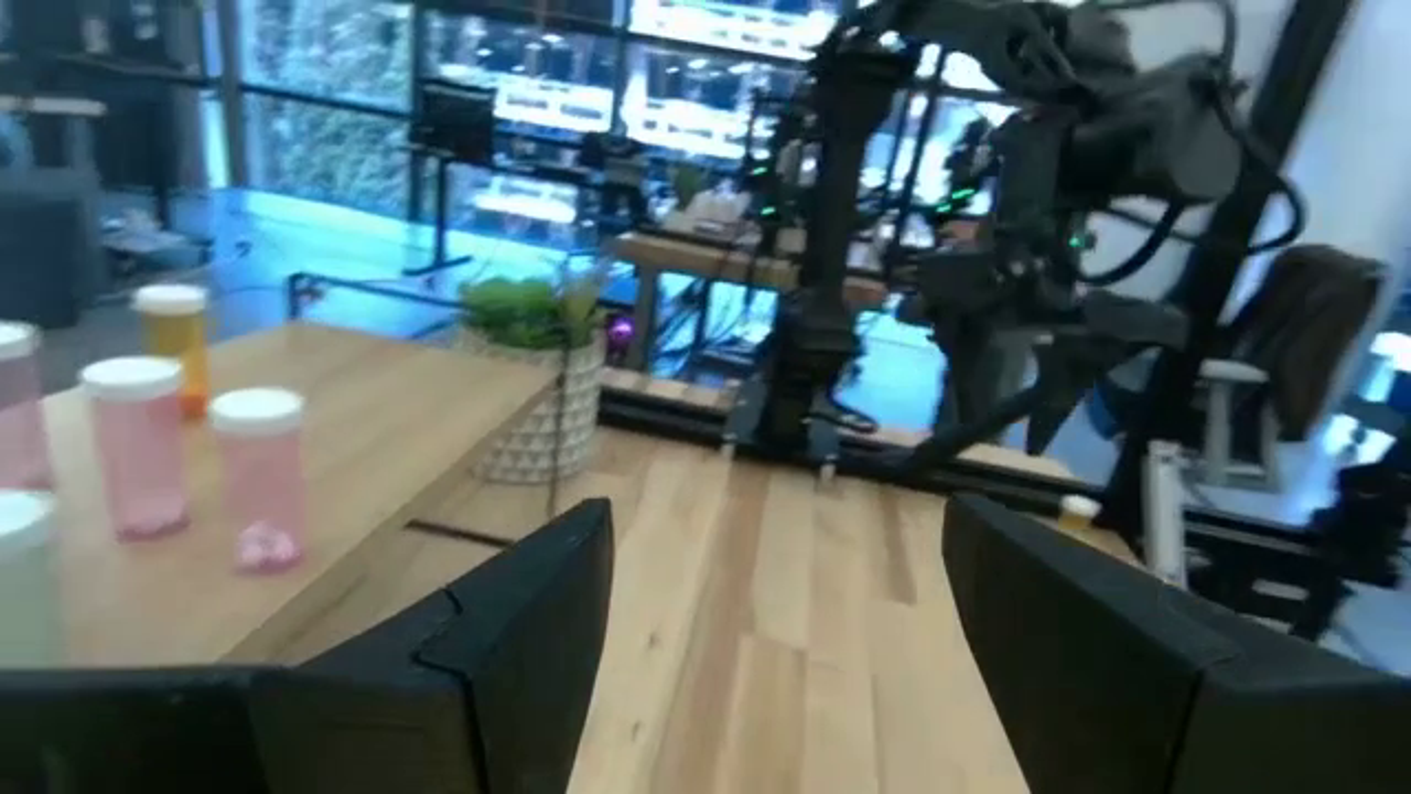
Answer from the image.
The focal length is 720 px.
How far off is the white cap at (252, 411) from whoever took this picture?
~23.4cm.
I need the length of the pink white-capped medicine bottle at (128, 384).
~6.6cm.
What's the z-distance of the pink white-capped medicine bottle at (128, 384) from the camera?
~23.8cm.
